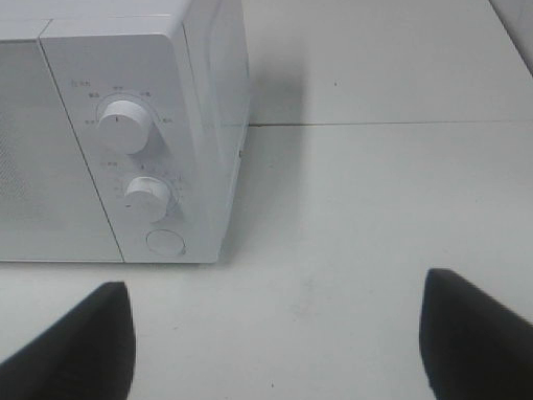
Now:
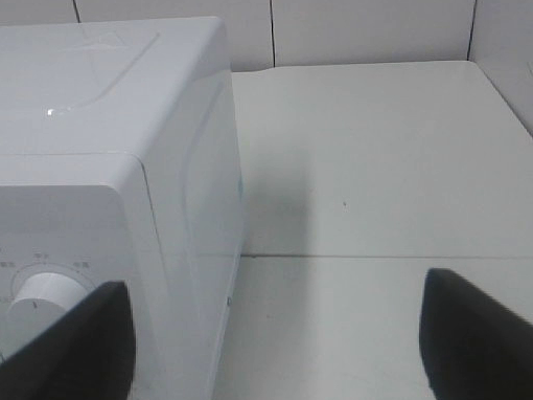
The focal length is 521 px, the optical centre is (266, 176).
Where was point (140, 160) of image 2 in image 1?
[181, 20]
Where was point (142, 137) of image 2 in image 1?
[180, 5]
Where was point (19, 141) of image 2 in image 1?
[93, 8]
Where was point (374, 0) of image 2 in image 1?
out of view
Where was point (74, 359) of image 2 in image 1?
on the gripper
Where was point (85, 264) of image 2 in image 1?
[147, 94]
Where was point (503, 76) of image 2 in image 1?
out of view
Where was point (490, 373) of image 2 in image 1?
on the gripper
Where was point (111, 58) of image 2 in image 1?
out of view
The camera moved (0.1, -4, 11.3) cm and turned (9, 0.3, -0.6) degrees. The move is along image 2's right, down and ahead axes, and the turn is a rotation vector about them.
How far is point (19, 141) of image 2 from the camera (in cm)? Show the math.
In image 1: (93, 8)
Lens distortion: small
Corrected for the turn = (93, 8) rotated by (-9, -0.3, 0.6) degrees = (98, 93)
Parallax in x = 98 - 19 = 79 px
Pixels from centre = 98 - 266 = -168 px
Depth = (focal length × move right - pixels from centre × move ahead) / parallax = (521 × 0.1 - (-168) × 11.3) / 79 = (52.1 - (-1898.4)) / 79 = 1950.5 / 79 = 24.7 cm
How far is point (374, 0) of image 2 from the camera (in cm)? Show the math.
In image 1: out of view, so can't triangulate
Depth by eye ≈ 82.2 cm
